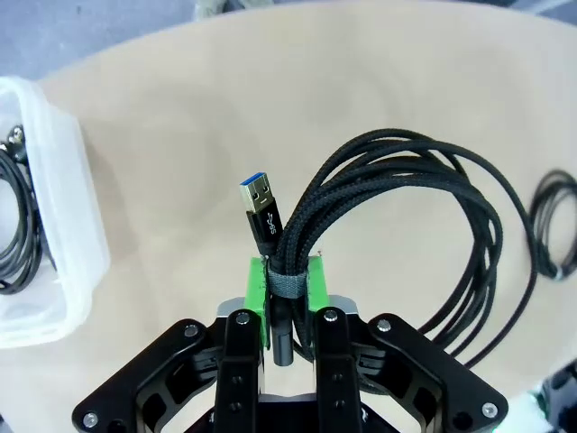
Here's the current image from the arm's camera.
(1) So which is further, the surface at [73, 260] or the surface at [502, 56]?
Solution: surface at [502, 56]
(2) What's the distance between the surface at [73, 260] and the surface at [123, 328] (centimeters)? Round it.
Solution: 15
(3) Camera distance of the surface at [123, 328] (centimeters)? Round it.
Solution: 32
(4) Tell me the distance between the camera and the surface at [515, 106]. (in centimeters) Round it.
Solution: 31
